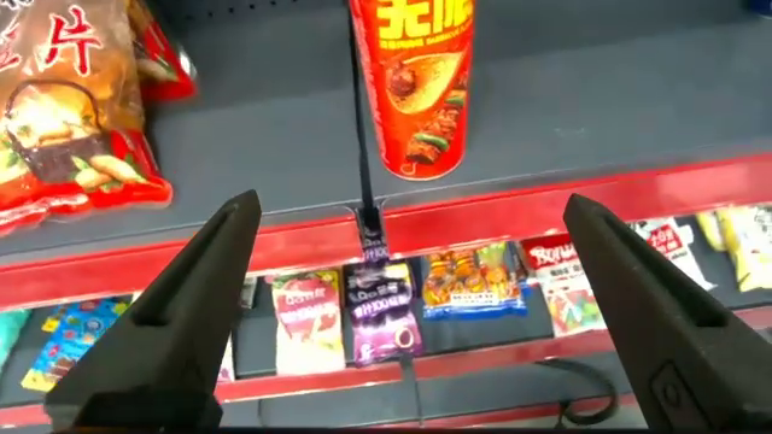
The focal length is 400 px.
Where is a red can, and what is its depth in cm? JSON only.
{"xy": [414, 31], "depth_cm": 19.2}
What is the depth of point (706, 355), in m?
0.071
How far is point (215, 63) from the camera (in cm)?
39.6
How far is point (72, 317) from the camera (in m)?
0.667
